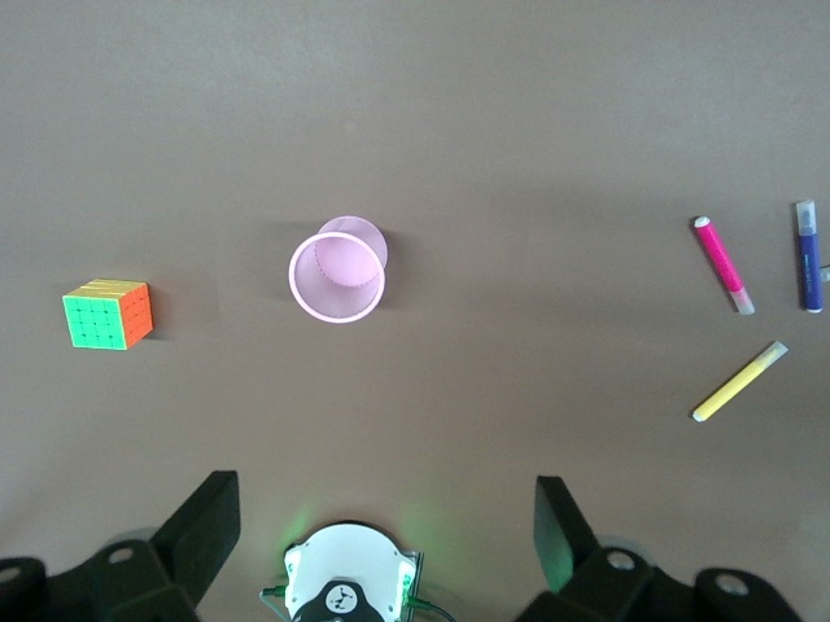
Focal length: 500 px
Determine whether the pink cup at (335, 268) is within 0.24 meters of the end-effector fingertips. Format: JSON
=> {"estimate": false}
